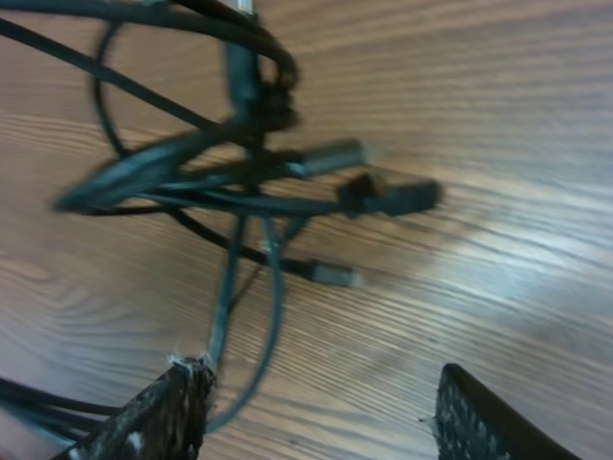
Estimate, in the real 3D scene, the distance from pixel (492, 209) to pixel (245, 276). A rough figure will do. It's about 183 mm.
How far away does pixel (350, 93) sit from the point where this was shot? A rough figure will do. 302 mm.
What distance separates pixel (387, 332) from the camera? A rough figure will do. Estimated at 266 mm.
